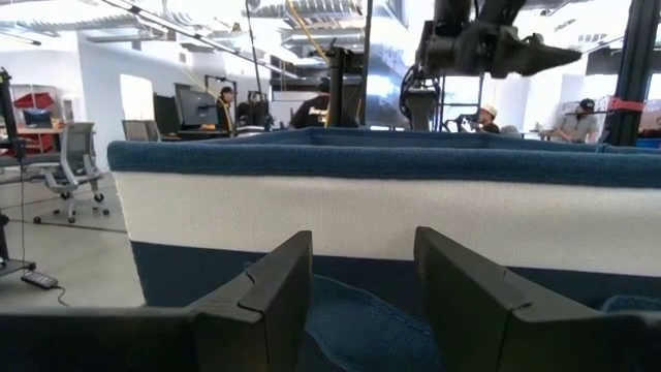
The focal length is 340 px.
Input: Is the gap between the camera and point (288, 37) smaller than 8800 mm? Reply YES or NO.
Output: YES.
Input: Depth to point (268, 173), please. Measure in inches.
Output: That's 5.3 in.
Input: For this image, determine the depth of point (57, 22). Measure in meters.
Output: I'd say 4.226 m.
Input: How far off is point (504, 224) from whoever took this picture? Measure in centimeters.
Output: Maybe 12.6 cm.
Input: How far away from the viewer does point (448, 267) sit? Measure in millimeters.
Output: I'd say 81 mm.
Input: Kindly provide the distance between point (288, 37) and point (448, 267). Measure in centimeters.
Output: Close to 507.9 cm.
